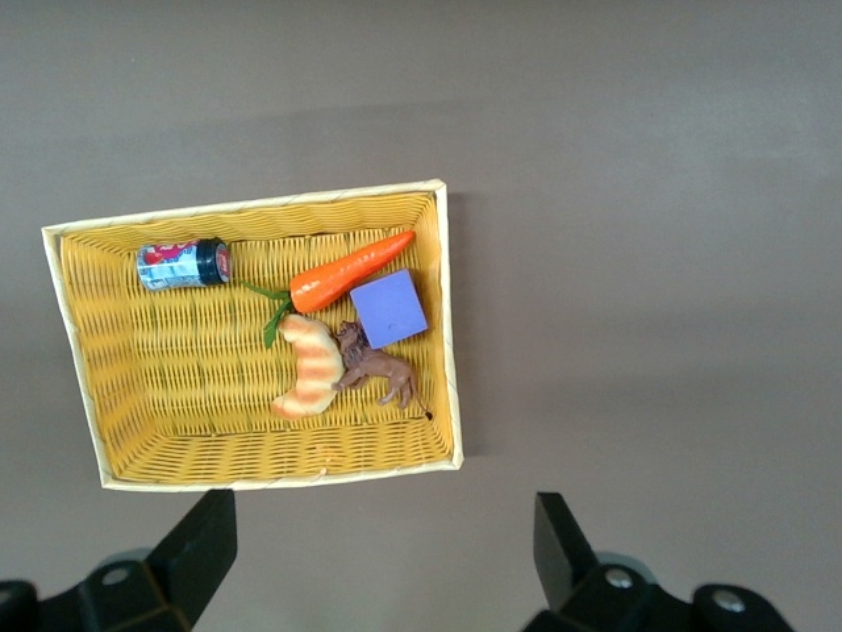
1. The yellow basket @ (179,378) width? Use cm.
38.5 cm.
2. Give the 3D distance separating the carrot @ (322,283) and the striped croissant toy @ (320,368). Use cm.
8.8 cm.
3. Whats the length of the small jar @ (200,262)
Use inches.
3.4 in.
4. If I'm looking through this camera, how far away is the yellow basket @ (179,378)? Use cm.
57.4 cm.
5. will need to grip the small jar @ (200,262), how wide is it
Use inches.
1.6 in.
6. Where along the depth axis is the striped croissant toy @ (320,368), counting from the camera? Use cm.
53.2 cm.
